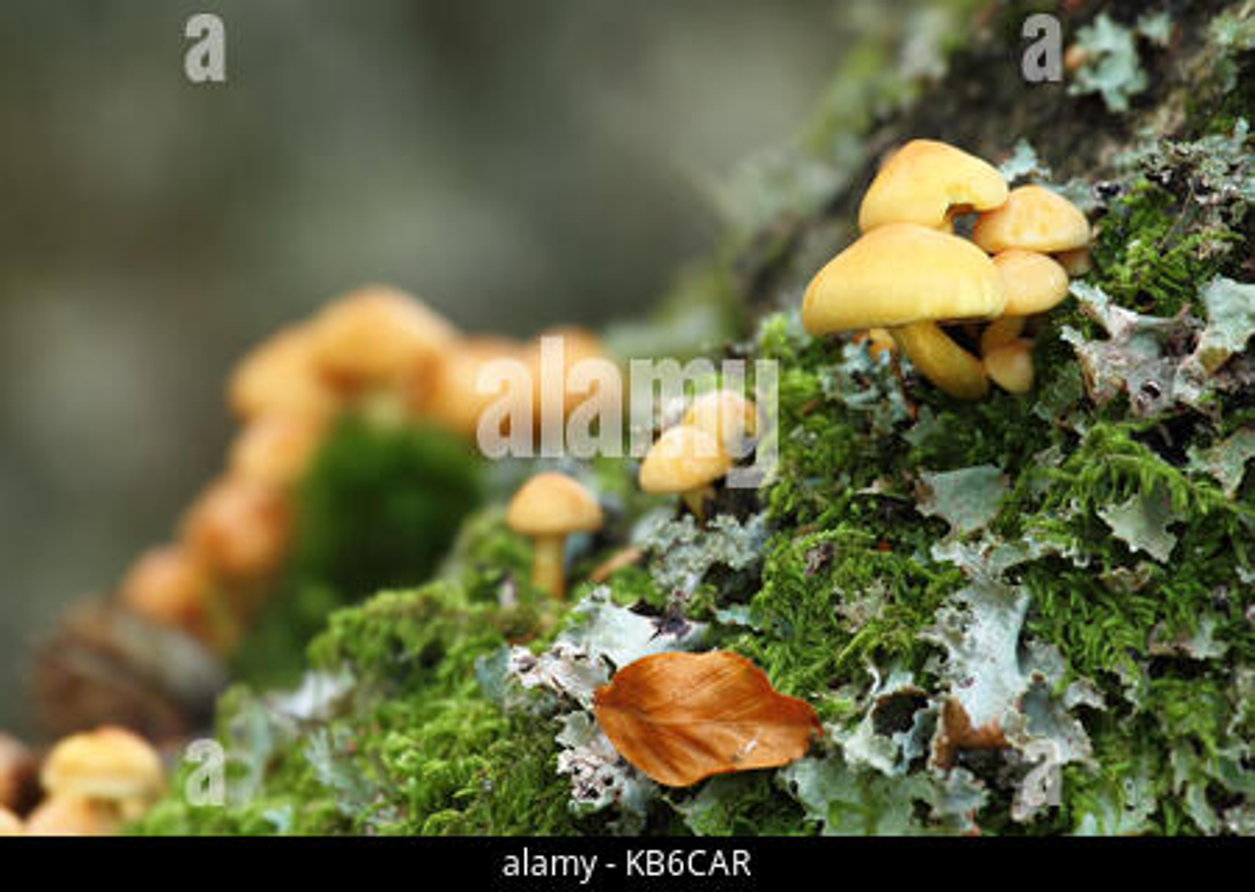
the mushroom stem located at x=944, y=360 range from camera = 36.8 cm
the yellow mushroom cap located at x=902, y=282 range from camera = 32.9 cm
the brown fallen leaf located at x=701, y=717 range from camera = 33.7 cm
